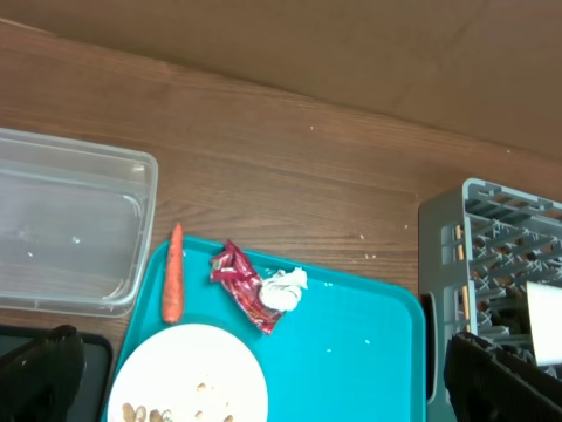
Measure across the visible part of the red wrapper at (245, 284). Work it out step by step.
Actual span ≈ 11.9 cm
Endpoints: (217, 255), (279, 319)
Span in pixels = sqrt((279 - 217)^2 + (319 - 255)^2) = 89 px
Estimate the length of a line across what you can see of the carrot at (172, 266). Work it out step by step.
Actual span ≈ 11.8 cm
Endpoints: (172, 231), (172, 322)
Span in pixels = 322 - 231 = 91 px
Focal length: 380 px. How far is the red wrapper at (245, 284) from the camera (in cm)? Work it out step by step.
Distance from the camera = focal length * actual span / span in pixels = 380 * 11.9 / 89 = 50.8 cm
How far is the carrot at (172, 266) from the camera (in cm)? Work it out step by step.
Distance from the camera = focal length * actual span / span in pixels = 380 * 11.8 / 91 = 49.3 cm
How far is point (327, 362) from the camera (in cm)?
52.6
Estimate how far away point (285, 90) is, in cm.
68.8
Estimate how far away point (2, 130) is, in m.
0.438
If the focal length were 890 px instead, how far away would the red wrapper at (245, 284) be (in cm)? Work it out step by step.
Distance from the camera = focal length * actual span / span in pixels = 890 * 11.9 / 89 = 119.0 cm
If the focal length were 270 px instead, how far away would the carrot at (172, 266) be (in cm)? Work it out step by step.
Distance from the camera = focal length * actual span / span in pixels = 270 * 11.8 / 91 = 35.0 cm
